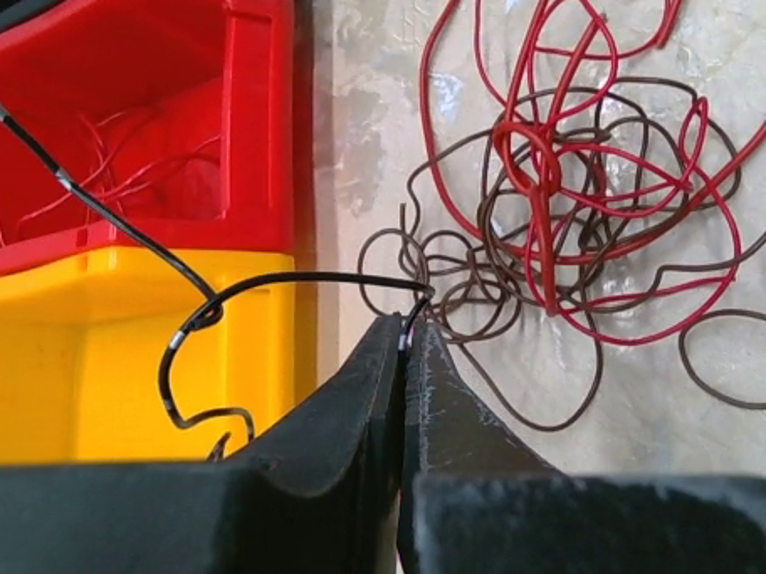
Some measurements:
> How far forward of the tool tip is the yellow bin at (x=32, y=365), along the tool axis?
The fingertips would draw level with the yellow bin at (x=32, y=365) after a forward move of 3.4 in.
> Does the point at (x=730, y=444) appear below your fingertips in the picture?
Yes.
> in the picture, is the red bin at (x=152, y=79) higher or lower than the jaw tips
In the picture, the red bin at (x=152, y=79) appears higher than the jaw tips.
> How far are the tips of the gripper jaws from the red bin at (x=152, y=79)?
The red bin at (x=152, y=79) is located 10.3 in from the end effector's fingertips.
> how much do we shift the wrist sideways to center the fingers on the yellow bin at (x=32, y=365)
Seen from the wrist camera, the yellow bin at (x=32, y=365) is offset from the fingertips by 7.8 in to the left.
